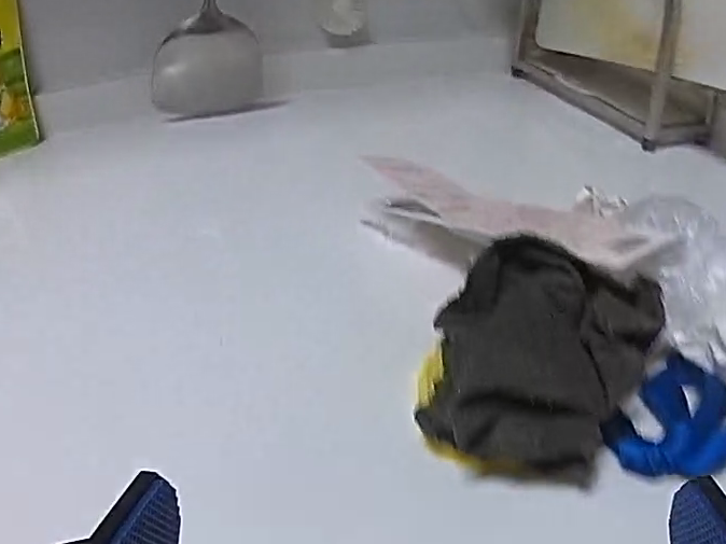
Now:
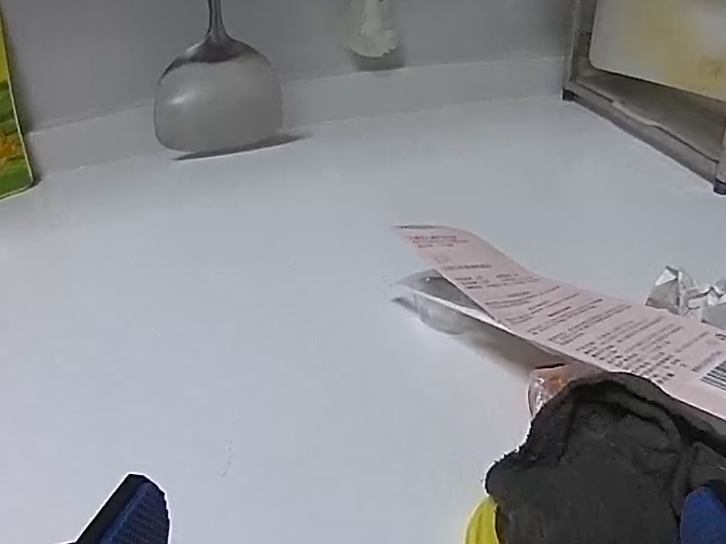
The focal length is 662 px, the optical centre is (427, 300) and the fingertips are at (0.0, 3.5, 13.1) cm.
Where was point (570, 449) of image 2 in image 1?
[497, 291]
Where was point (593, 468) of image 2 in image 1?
[515, 303]
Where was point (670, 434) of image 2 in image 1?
[574, 277]
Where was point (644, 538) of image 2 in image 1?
[557, 348]
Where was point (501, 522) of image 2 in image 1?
[444, 349]
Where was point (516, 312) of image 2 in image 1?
[460, 218]
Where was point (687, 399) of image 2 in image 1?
[589, 258]
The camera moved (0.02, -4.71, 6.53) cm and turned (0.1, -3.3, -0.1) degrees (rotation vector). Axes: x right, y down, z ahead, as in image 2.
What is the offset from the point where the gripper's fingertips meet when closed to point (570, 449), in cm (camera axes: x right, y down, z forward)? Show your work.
Match in image 1: (497, 291)
Lens distortion: small
Without the rotation = (497, 291) rotated by (-0.1, 3.3, 0.1) degrees = (536, 292)
Disparity in y = 292 - 449 = -157 px
Pixels from centre = 292 - 300 = -8 px
Depth = (focal length * move down - pixels from centre * move ahead) / disparity = (662 * (-4.71) - (-8) * 6.53) / (-157) = (-3118.02 - (-52.24)) / (-157) = -3065.78 / (-157) = 19.5 cm
Right of the camera: about 4.4 cm
Down from the camera: about 4.6 cm
From the fingertips = (right, down, depth) - fingertips = (4.4, 4.6, 19.5) - (0.0, 3.5, 13.1) = (4.4, 1.1, 6.4) cm
Between the fingers? no
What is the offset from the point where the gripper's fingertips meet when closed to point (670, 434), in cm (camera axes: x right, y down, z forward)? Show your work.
Match in image 1: (574, 277)
Lens distortion: large, but it mostly cancels out here
Without the rotation = (574, 277) rotated by (-0.1, 3.3, 0.1) degrees = (615, 278)
Disparity in y = 278 - 434 = -156 px
Pixels from centre = 278 - 300 = -22 px
Depth = (focal length * move down - pixels from centre * move ahead) / disparity = (662 * (-4.71) - (-22) * 6.53) / (-156) = (-3118.02 - (-143.66)) / (-156) = -2974.36 / (-156) = 19.1 cm
Right of the camera: about 7.5 cm
Down from the camera: about 4.1 cm
From the fingertips = (right, down, depth) - fingertips = (7.5, 4.1, 19.1) - (0.0, 3.5, 13.1) = (7.5, 0.6, 6.0) cm
Between the fingers? no
